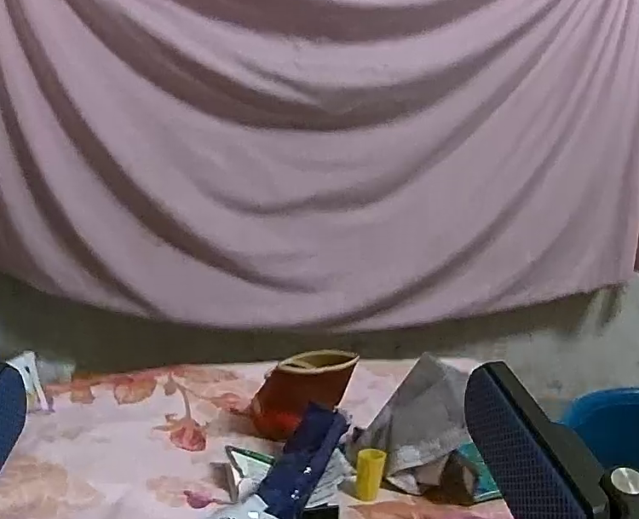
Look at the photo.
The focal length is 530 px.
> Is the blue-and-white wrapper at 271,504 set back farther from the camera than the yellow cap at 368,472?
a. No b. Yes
a
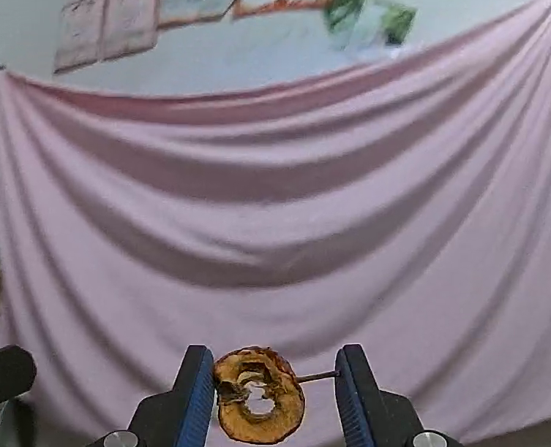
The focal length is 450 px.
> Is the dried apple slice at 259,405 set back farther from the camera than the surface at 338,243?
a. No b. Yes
a
